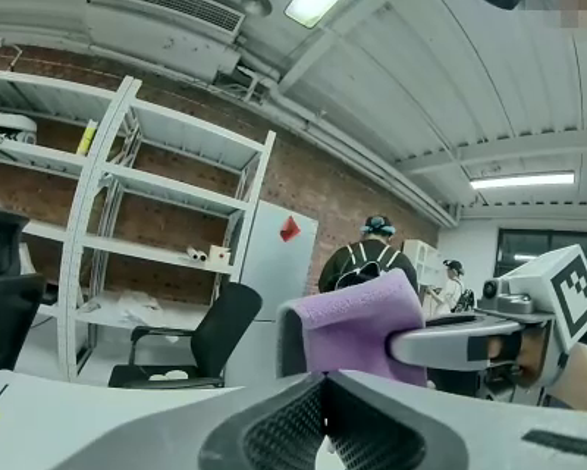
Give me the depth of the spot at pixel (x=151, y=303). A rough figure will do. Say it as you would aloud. Five feet.
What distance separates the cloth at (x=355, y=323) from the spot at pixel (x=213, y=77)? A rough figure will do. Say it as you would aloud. Eight feet.
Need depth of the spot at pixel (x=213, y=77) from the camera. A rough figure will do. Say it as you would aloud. Six feet.
